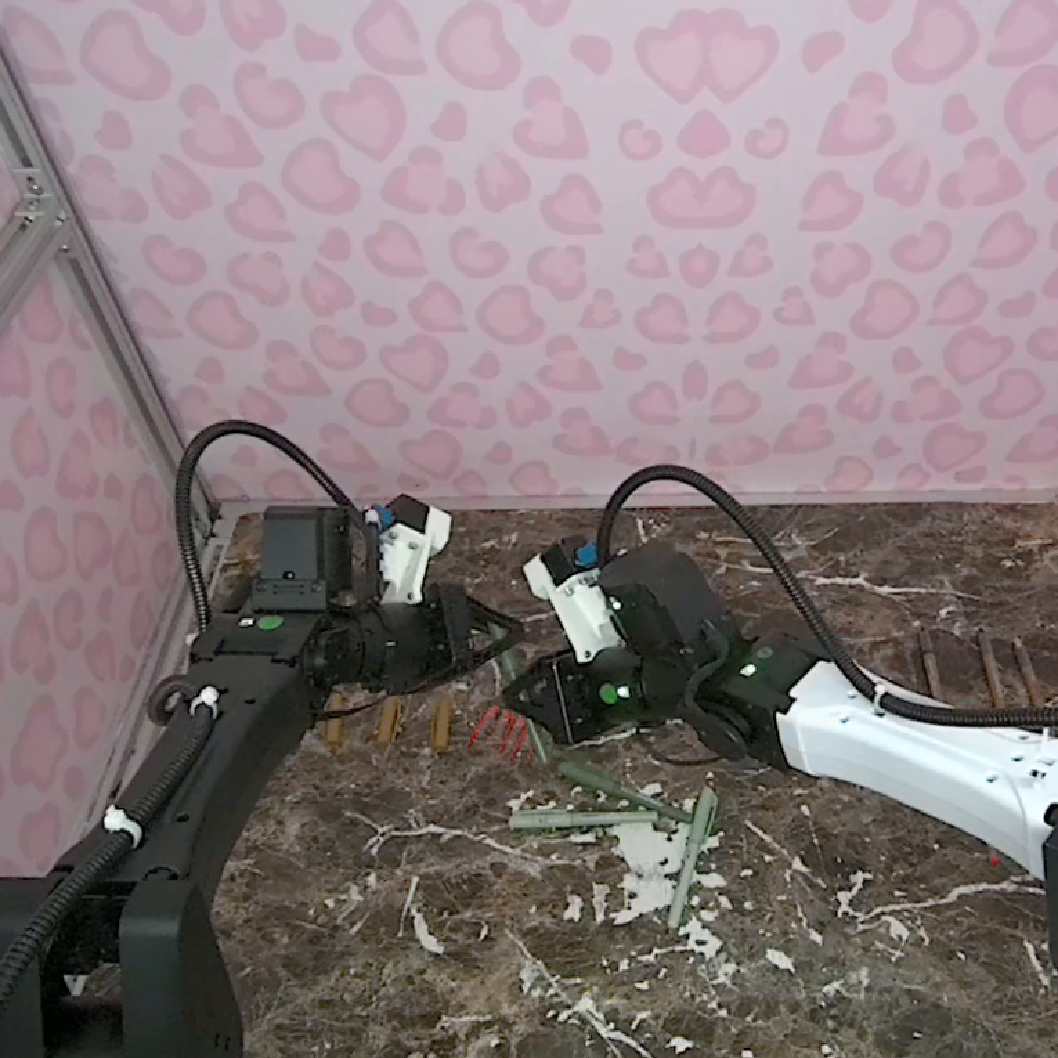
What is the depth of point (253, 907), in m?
0.921
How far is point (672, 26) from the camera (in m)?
0.873
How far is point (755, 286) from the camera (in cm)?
105.3
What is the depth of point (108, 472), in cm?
108.5
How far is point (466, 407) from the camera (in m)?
1.171
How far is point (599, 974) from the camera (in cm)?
87.7
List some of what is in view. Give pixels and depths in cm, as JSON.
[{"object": "green pen", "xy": [602, 779], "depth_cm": 99.6}, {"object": "green pen", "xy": [526, 818], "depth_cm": 96.5}, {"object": "green pen vertical", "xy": [706, 811], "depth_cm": 96.9}]
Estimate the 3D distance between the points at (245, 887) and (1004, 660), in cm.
77.6
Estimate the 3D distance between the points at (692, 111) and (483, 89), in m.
0.185
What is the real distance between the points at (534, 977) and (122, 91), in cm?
83.9
